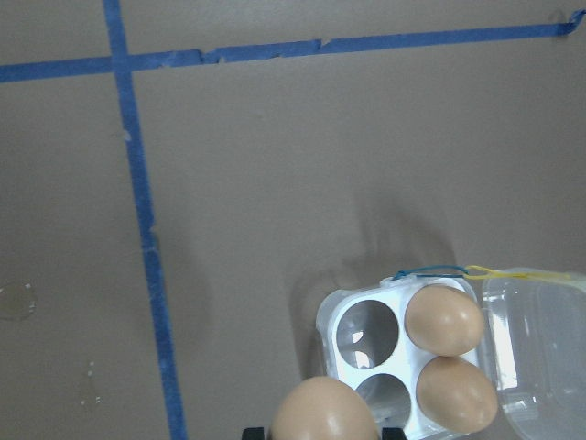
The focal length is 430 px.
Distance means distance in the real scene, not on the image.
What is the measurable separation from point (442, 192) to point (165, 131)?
0.642ft

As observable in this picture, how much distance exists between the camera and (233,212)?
0.272 m

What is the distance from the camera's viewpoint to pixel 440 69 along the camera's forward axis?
0.311 meters

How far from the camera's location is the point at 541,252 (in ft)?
1.075

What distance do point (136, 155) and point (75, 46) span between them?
0.073 metres

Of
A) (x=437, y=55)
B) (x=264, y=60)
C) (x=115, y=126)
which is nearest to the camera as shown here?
(x=115, y=126)

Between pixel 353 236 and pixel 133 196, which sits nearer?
pixel 133 196

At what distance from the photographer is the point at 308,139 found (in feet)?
0.937

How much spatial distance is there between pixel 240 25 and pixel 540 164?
24.7cm

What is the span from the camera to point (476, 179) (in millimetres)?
316

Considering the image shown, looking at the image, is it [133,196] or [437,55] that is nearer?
[133,196]

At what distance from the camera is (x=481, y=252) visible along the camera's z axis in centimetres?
31.5

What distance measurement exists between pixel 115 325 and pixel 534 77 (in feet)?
1.148

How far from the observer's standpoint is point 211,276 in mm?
268

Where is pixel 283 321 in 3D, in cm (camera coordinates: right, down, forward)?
(-0.7, 6.4, 27.8)

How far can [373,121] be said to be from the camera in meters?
0.297

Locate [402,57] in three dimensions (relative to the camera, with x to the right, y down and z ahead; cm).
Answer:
(7.8, -11.8, 30.4)

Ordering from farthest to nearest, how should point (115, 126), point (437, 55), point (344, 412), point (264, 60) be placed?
point (437, 55), point (264, 60), point (115, 126), point (344, 412)

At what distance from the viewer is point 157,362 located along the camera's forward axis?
259 millimetres

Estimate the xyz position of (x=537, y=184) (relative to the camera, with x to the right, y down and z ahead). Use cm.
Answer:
(18.9, -2.9, 32.9)

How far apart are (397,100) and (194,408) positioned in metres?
0.246

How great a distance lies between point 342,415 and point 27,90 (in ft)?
0.800

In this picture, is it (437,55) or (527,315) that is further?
(437,55)
